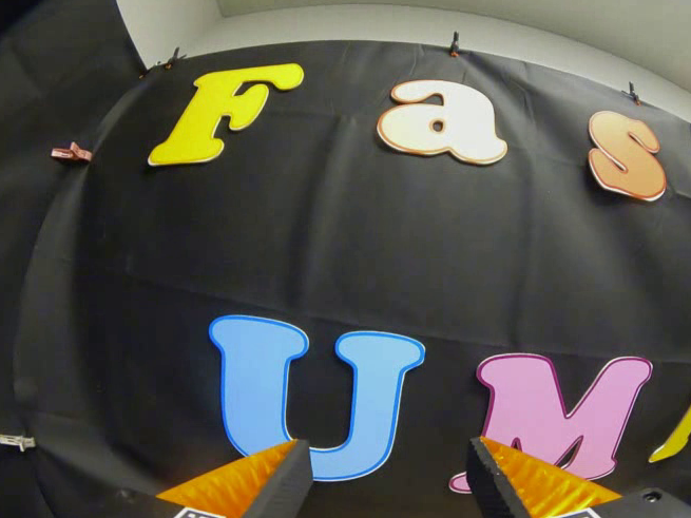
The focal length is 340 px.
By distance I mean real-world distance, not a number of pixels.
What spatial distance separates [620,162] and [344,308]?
0.59 m

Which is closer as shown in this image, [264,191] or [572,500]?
[572,500]

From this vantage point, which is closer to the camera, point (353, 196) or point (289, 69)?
point (353, 196)

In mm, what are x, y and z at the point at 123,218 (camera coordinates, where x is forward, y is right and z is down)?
(552, -433, -98)

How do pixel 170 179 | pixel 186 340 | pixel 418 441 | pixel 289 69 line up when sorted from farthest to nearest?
pixel 289 69 → pixel 170 179 → pixel 186 340 → pixel 418 441

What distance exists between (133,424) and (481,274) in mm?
711

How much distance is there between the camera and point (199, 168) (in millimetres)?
558

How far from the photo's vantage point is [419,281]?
475mm

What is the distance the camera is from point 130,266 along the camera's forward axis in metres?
0.53

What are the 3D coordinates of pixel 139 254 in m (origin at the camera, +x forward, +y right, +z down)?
(0.532, -0.375, -0.018)

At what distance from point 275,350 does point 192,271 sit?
20.1cm

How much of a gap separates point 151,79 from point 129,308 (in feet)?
2.25

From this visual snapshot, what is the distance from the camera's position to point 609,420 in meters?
0.39

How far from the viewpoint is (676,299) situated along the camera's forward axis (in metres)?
0.40

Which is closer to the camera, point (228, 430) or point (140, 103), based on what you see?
point (228, 430)

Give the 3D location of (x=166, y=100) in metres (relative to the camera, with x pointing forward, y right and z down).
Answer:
(0.637, -0.435, -0.430)

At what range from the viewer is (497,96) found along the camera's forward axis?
0.56m

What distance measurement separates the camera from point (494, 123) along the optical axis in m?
0.53

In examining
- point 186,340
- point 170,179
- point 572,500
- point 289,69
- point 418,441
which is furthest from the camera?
point 289,69

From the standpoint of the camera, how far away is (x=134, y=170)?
578 mm

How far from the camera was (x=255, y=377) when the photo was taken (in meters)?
0.47

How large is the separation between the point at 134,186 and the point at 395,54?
62.3 centimetres

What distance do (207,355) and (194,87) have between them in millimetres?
661
